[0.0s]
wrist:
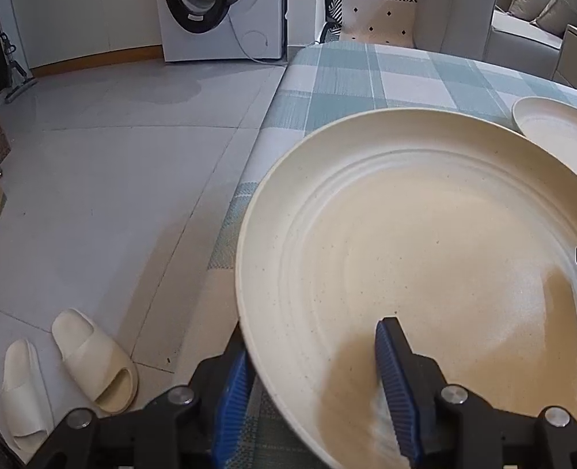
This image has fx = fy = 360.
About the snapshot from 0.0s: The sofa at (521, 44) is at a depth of 995 mm.
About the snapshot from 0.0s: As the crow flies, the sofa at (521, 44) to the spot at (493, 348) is 1417 mm.
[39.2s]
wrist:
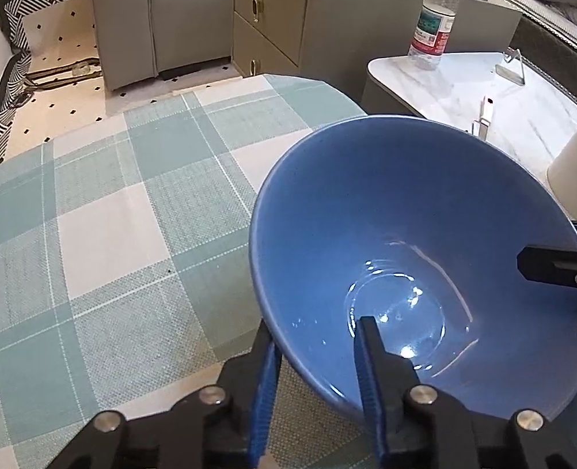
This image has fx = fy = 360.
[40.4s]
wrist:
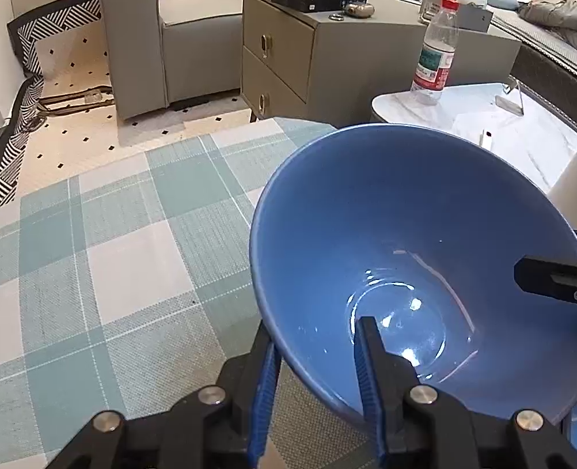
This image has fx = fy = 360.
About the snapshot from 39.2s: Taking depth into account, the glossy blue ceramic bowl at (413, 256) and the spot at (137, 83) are 1249 mm apart.
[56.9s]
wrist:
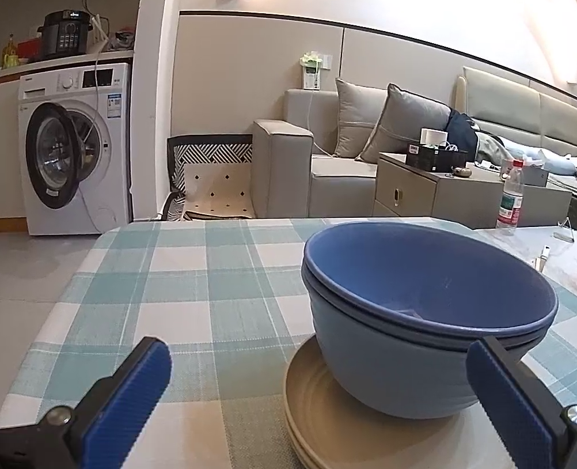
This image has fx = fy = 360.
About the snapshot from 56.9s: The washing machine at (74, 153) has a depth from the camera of 1223 mm.
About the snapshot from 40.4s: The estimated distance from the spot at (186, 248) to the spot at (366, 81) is 586 mm.
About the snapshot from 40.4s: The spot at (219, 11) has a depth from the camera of 1020 mm.
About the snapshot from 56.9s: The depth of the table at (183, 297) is 379 mm.
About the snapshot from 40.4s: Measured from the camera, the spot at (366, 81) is 687 mm away.
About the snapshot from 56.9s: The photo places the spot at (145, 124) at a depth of 1505 mm.
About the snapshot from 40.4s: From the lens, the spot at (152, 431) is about 70 mm away.
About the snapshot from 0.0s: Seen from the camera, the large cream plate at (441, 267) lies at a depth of 148 mm.
